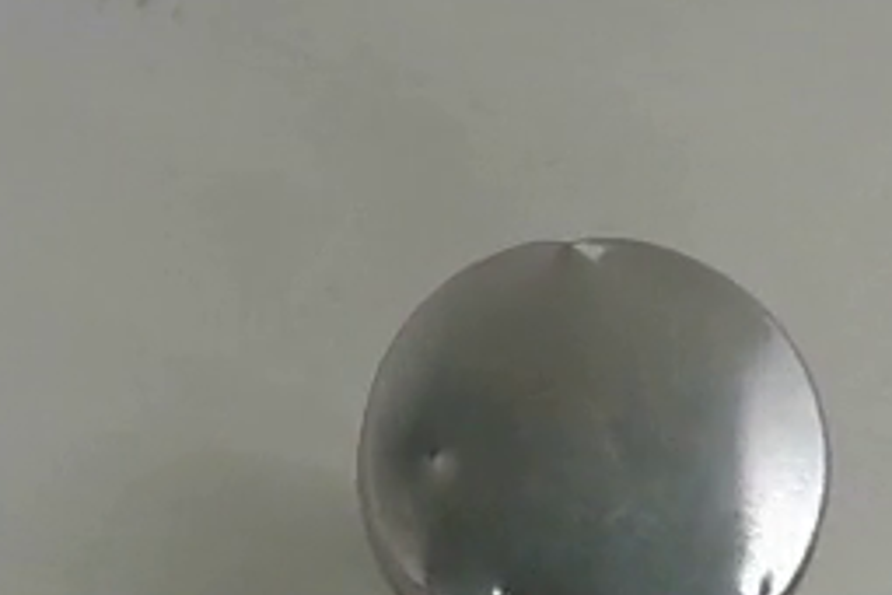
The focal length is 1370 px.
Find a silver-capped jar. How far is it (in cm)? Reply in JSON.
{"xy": [592, 453], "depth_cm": 16.6}
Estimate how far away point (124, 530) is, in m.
0.32
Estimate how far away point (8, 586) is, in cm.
31.3
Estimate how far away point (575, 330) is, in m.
0.17
